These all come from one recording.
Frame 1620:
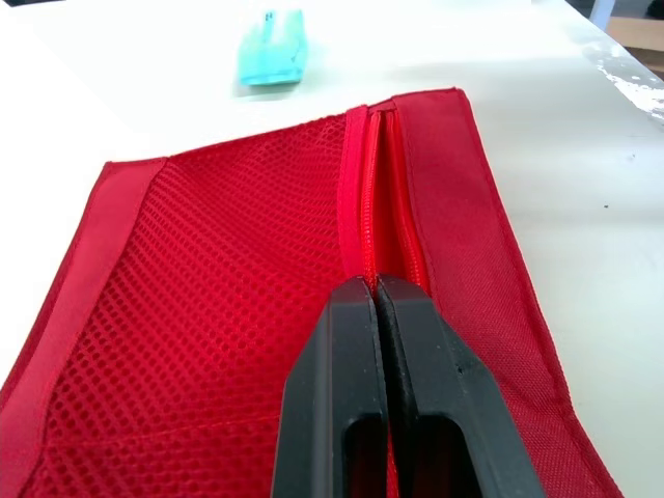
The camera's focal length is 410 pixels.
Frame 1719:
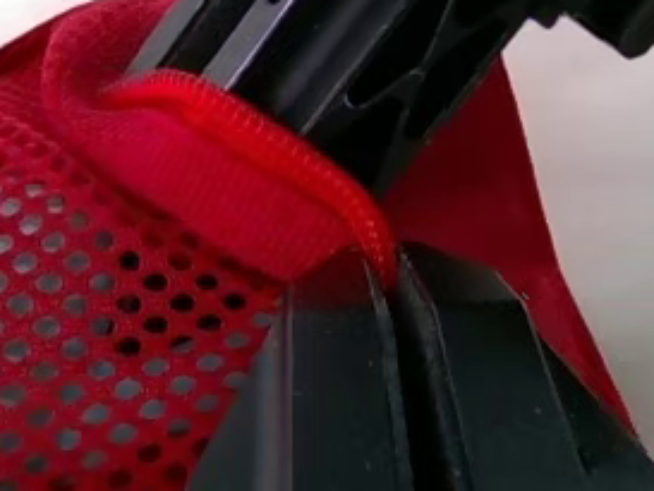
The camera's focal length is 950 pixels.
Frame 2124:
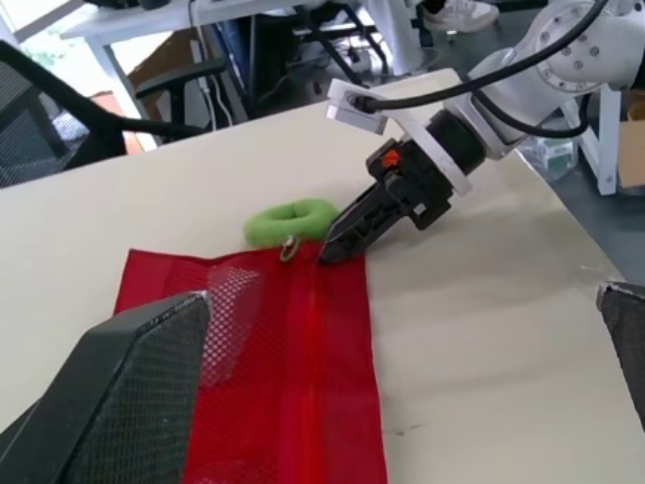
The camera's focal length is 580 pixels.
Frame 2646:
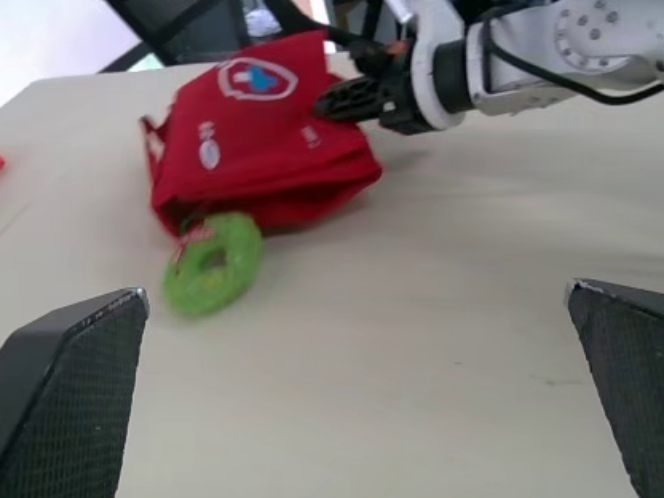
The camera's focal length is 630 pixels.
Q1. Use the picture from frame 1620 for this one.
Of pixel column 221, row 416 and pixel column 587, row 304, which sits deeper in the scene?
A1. Pixel column 587, row 304

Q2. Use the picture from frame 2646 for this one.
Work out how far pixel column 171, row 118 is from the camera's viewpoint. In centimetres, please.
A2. 48.8 centimetres

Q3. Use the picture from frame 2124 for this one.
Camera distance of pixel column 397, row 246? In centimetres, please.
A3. 41.5 centimetres

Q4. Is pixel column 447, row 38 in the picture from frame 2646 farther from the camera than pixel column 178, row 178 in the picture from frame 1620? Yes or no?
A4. Yes

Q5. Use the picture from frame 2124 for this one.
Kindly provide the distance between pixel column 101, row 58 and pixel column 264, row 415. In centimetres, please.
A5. 131.1 centimetres

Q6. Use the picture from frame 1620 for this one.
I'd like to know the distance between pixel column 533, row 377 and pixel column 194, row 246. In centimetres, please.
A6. 12.5 centimetres

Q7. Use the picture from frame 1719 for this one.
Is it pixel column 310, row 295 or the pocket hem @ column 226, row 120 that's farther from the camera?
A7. The pocket hem @ column 226, row 120

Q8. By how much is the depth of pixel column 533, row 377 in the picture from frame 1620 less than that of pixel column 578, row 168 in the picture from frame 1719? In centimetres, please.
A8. 7.8 centimetres

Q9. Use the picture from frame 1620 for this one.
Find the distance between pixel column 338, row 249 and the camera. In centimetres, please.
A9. 13.0 centimetres

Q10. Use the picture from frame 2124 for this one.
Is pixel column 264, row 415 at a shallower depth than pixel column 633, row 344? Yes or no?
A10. No

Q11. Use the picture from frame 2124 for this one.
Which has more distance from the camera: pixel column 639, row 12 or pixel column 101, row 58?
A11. Pixel column 101, row 58

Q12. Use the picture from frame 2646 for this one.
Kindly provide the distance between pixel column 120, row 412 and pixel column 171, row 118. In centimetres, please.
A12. 43.1 centimetres

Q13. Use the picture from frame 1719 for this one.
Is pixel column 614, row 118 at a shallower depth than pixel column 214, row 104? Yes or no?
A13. No

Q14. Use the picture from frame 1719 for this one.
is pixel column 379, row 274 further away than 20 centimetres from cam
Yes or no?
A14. No

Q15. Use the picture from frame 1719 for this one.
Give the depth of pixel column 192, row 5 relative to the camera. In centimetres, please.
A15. 12.2 centimetres

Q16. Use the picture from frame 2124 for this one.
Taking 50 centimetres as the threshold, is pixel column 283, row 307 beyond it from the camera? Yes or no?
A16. No

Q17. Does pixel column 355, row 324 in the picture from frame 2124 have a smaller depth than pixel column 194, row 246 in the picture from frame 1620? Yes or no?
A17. No

